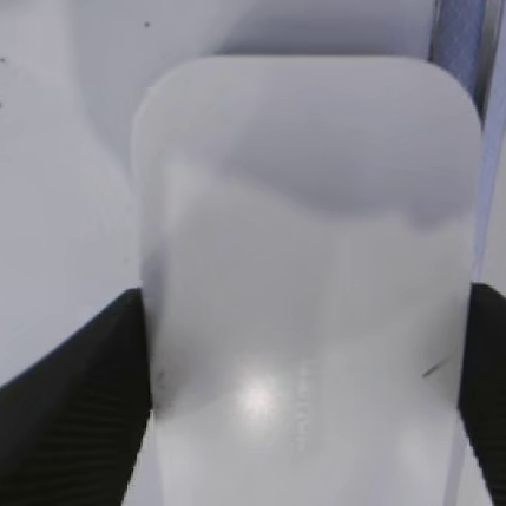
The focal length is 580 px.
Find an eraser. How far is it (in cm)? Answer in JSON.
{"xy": [307, 211], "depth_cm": 10.1}
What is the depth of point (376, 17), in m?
0.12
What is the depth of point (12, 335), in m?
0.15
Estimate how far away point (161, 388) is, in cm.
10.8
